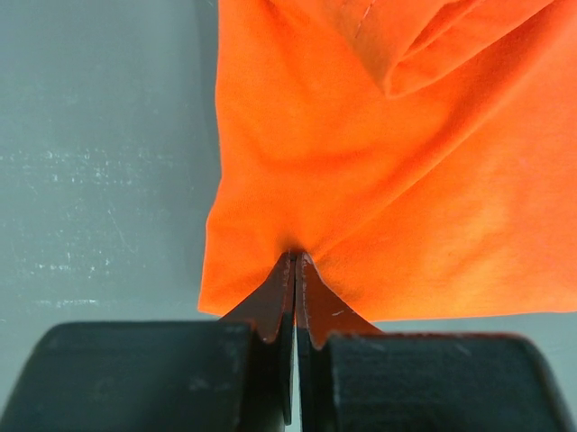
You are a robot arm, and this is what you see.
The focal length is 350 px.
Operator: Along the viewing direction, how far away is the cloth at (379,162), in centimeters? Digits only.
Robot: 14
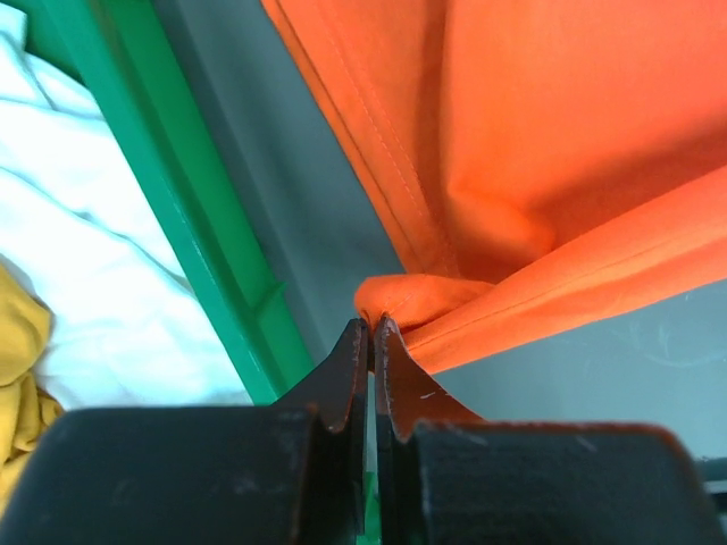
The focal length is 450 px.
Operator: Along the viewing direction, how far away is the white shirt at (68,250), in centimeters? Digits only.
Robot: 19
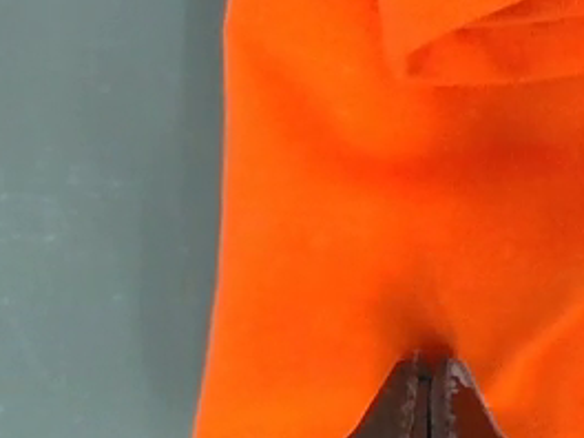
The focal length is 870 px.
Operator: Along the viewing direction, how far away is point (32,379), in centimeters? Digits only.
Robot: 17
